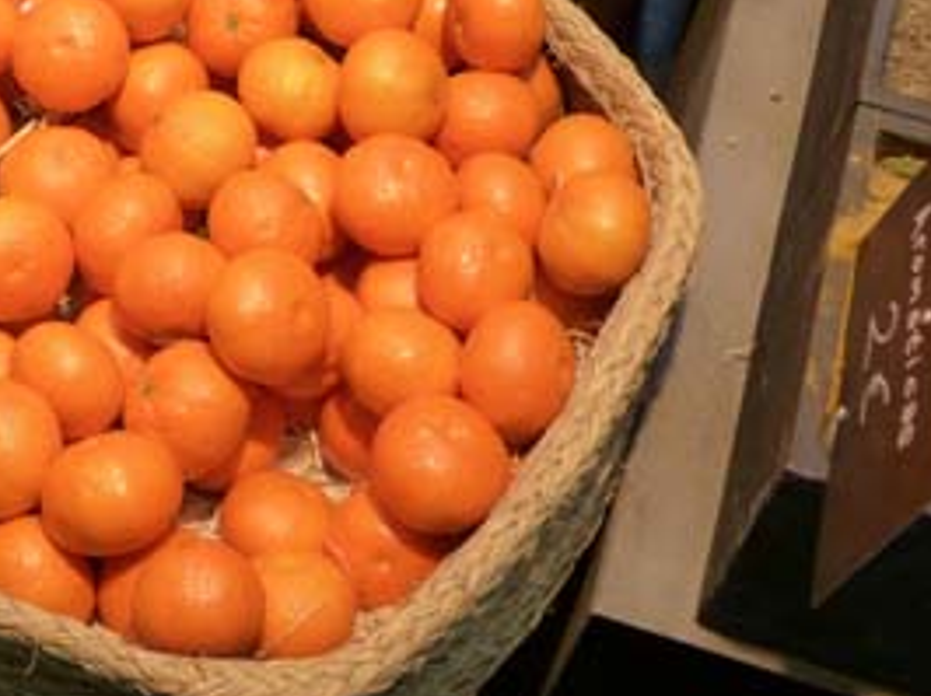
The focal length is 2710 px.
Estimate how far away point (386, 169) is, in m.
1.099
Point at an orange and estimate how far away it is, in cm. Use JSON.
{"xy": [519, 368], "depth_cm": 104.8}
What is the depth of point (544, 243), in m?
1.097
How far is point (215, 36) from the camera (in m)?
1.173
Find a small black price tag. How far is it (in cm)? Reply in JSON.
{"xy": [901, 368], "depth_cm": 96.6}
